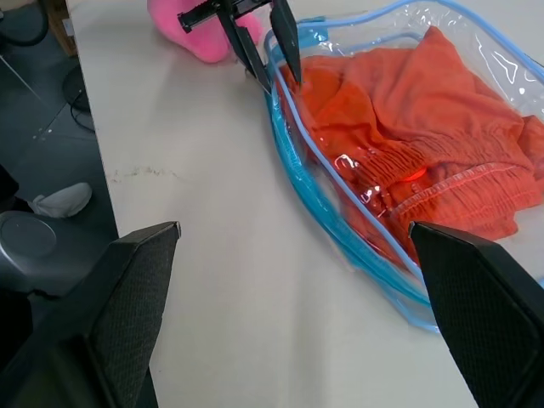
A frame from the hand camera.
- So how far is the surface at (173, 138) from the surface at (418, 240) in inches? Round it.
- Approx. 9 inches
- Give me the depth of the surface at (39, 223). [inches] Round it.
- Approx. 14 inches
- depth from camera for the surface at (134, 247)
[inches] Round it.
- Approx. 3 inches
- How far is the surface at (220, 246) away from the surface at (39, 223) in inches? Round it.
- Approx. 10 inches
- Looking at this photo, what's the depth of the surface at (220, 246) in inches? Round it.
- Approx. 9 inches
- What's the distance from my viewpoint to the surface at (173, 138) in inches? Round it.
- Approx. 11 inches
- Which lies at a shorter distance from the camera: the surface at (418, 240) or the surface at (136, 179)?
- The surface at (418, 240)
